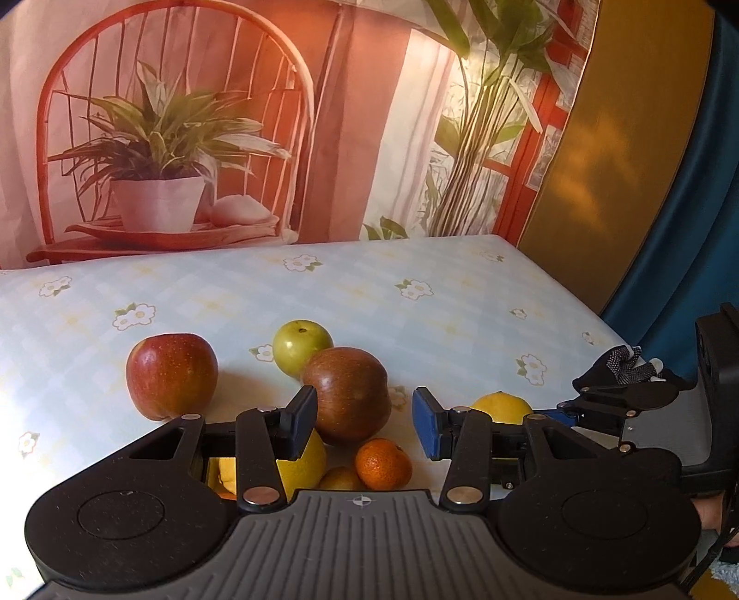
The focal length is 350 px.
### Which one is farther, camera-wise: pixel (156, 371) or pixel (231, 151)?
I'd go with pixel (231, 151).

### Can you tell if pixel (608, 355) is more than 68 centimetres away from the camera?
no

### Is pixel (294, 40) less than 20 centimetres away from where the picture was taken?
no

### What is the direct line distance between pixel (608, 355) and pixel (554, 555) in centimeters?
The distance is about 40.7 centimetres.

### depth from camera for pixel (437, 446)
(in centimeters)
Looks like 10.9 centimetres.

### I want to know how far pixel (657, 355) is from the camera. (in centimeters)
About 54.4 centimetres.

